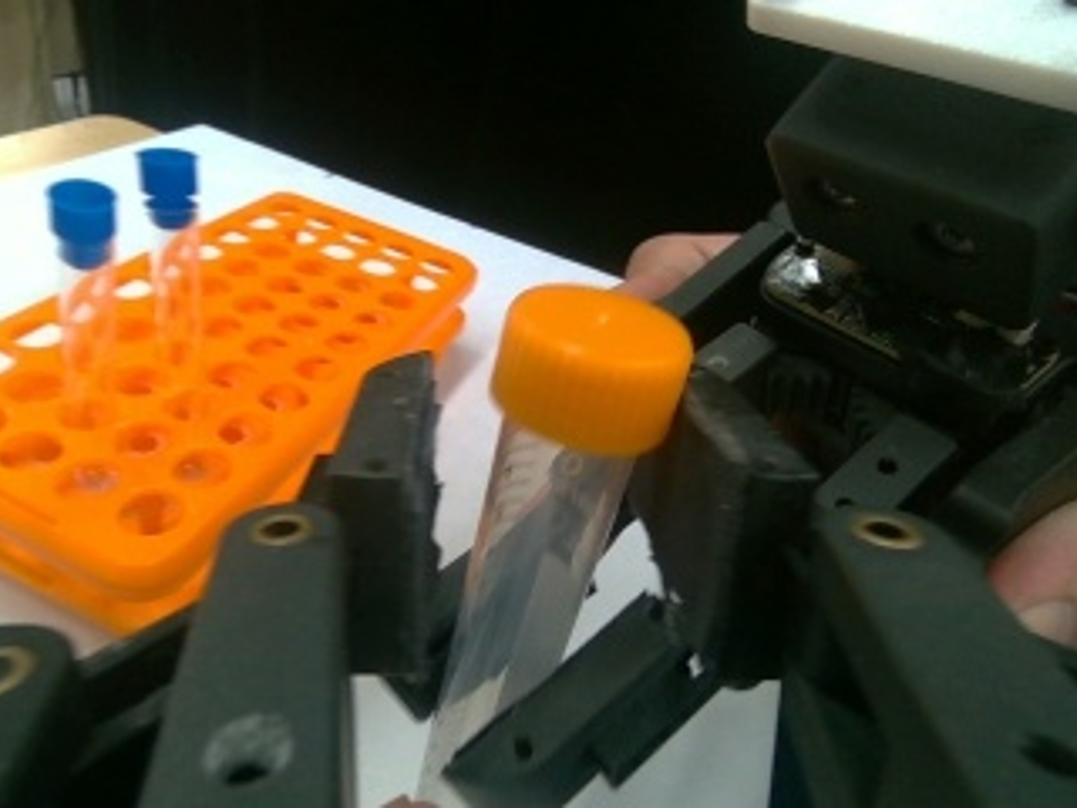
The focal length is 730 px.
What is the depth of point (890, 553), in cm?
6.5
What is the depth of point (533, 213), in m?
1.136
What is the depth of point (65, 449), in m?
0.222
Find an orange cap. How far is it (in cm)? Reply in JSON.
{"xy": [590, 368], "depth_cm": 8.0}
